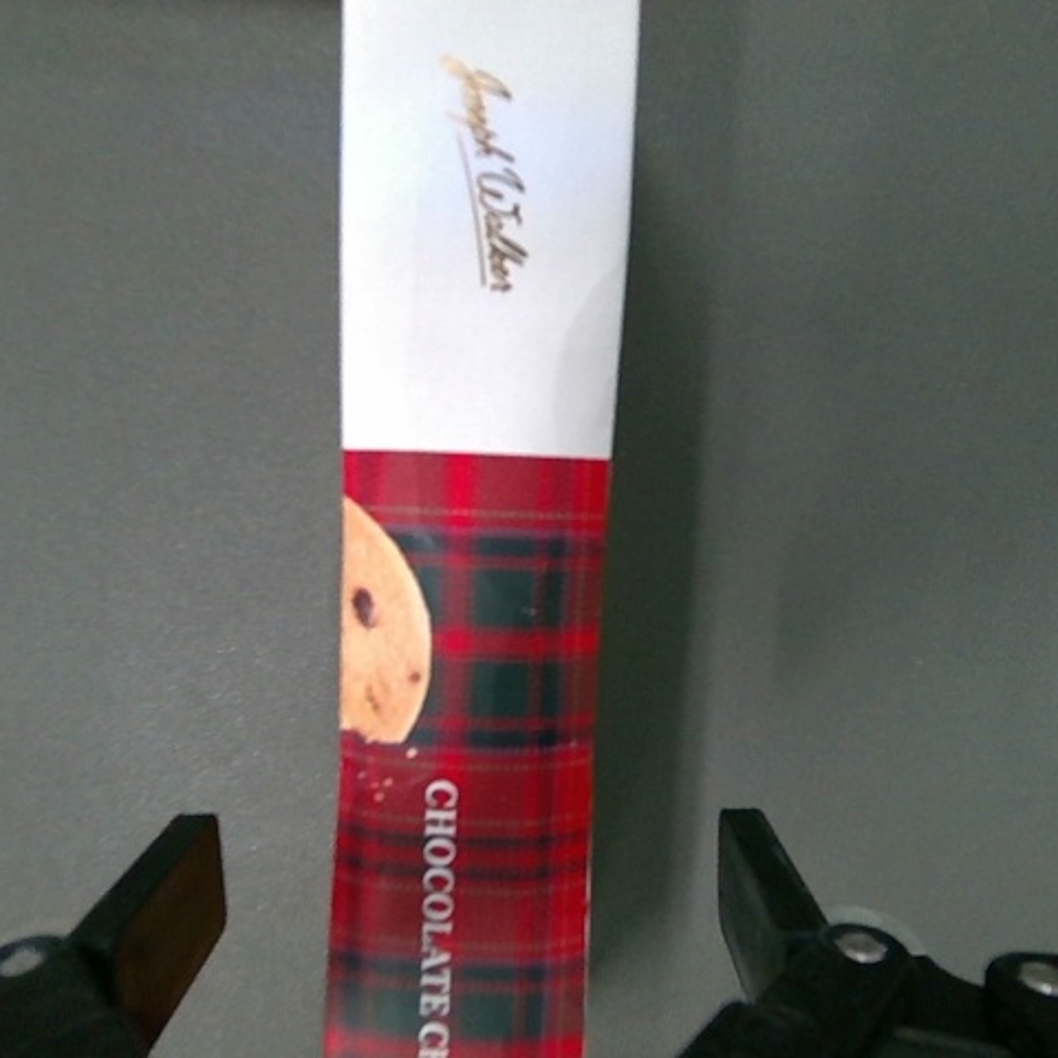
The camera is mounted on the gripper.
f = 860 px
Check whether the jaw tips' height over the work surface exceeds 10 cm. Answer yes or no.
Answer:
no
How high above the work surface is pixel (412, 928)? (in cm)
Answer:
roughly 8.8 cm
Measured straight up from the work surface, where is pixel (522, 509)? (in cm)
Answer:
roughly 8.7 cm
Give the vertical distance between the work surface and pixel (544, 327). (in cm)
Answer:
roughly 8.5 cm
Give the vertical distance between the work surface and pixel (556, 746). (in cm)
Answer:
roughly 8.6 cm
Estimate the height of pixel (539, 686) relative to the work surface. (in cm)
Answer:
roughly 8.7 cm
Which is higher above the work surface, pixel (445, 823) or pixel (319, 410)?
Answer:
pixel (445, 823)
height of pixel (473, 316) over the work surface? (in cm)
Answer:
roughly 8.6 cm
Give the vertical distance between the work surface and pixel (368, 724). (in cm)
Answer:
roughly 8.7 cm
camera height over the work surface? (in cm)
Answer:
roughly 20.2 cm
